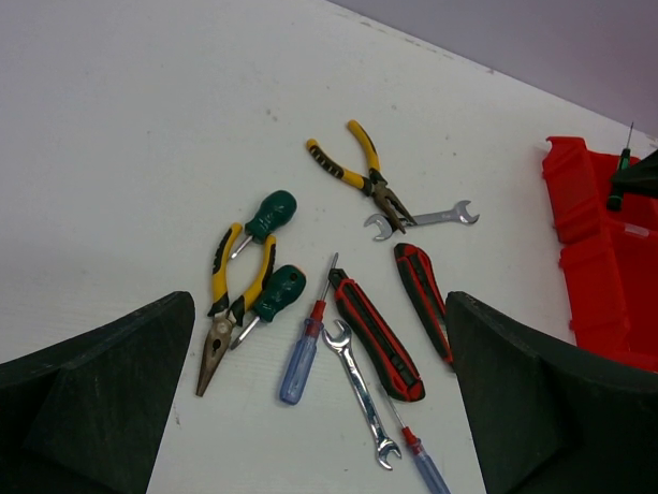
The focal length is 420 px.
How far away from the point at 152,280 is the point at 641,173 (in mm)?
569

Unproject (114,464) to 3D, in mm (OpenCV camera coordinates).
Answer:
(-50, 51, 96)

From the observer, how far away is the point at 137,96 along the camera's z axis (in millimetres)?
442

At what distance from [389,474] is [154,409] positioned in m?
0.338

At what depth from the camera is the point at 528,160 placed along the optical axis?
64.2 centimetres

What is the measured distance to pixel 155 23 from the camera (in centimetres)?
48.4

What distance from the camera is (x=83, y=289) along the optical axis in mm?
356

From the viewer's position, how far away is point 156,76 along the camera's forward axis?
459 millimetres

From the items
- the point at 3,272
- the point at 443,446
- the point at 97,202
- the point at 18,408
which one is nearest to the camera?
the point at 18,408

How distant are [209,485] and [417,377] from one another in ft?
0.701

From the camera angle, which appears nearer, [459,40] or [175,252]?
[175,252]

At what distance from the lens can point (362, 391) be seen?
1.335 ft

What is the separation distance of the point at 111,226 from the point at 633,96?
33.61 inches

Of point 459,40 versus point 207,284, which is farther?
point 459,40

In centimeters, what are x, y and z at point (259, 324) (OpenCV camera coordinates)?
(-6.6, 7.4, 39.8)

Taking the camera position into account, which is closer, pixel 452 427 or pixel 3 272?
pixel 3 272

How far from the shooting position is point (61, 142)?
39.5cm

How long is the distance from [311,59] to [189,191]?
0.259 metres

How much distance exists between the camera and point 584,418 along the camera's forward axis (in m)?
0.066

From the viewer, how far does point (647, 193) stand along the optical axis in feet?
1.673

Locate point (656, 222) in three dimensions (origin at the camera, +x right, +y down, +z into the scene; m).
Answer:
(0.452, -0.033, 0.566)

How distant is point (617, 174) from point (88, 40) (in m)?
0.650

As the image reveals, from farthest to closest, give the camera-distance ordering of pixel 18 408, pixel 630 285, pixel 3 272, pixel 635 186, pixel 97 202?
pixel 630 285 > pixel 635 186 > pixel 97 202 > pixel 3 272 > pixel 18 408
